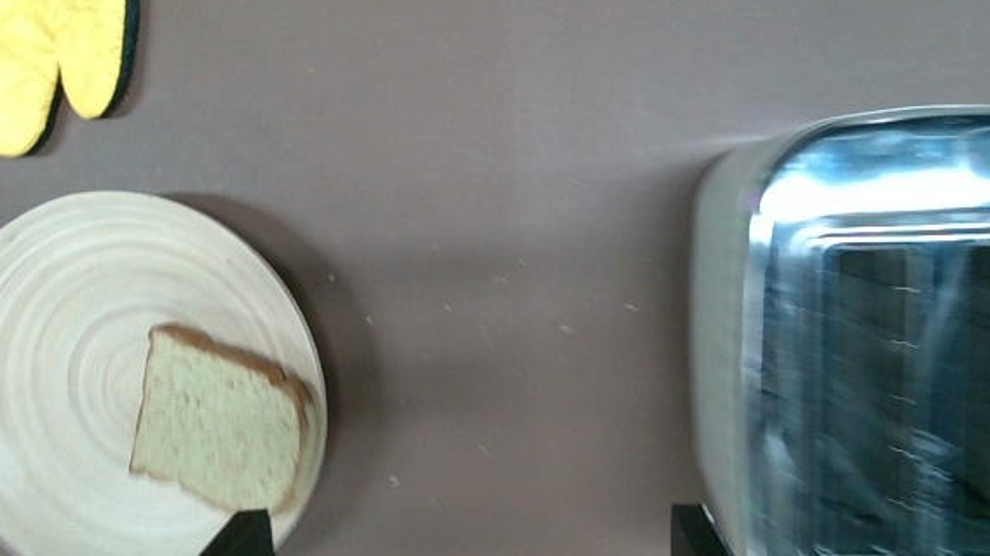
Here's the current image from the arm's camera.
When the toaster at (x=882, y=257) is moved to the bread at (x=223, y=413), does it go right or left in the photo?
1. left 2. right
1
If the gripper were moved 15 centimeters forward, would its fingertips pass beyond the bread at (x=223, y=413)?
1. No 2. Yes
1
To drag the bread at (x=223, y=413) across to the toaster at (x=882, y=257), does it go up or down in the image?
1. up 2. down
1
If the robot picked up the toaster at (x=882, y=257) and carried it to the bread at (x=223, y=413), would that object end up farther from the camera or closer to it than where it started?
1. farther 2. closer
1
